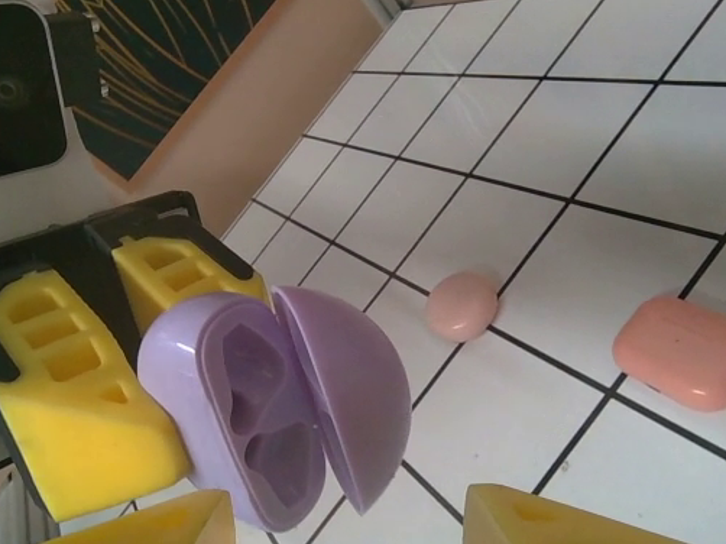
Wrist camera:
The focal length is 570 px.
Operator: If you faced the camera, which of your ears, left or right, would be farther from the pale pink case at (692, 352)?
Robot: right
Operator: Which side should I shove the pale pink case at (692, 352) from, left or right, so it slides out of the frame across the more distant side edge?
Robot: right
